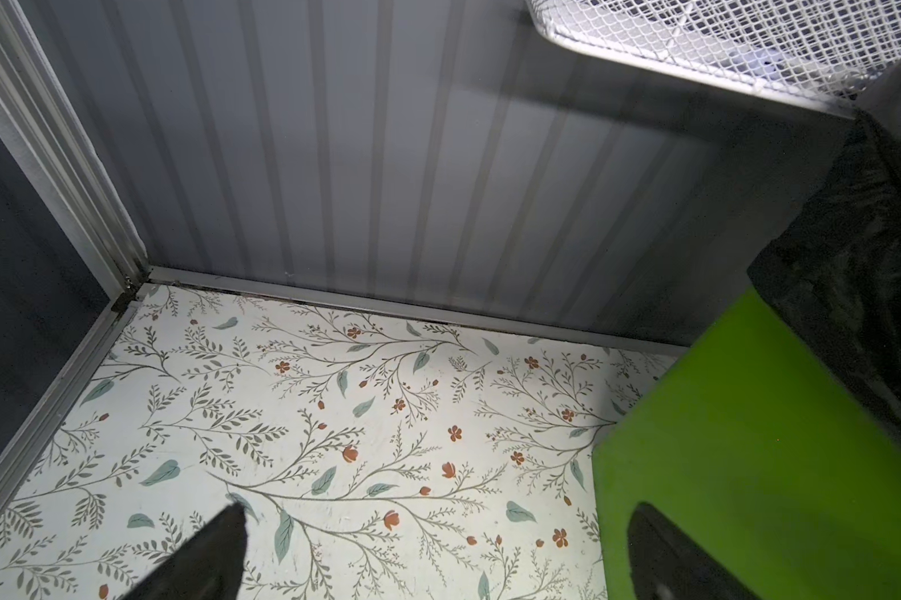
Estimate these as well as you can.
How far to the left or right of where the gripper is pointing is the bin seen at (776, 469), in mm? Reply in plain English.
Answer: In the left-right direction, the bin seen at (776, 469) is displaced from the claw by 199 mm to the right.
